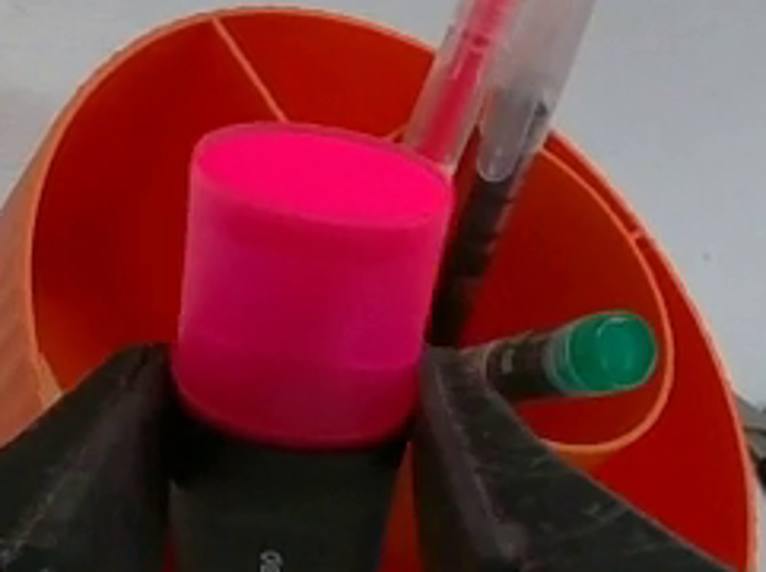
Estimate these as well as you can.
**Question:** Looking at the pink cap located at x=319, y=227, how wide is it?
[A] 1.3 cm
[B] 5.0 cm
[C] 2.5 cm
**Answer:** [C] 2.5 cm

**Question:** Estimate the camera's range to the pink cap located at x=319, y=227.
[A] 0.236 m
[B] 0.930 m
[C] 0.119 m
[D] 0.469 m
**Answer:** [C] 0.119 m

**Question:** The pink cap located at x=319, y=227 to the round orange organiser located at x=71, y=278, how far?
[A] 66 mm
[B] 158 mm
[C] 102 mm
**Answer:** [B] 158 mm

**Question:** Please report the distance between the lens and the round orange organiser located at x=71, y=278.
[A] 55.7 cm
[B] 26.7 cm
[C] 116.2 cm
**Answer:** [B] 26.7 cm

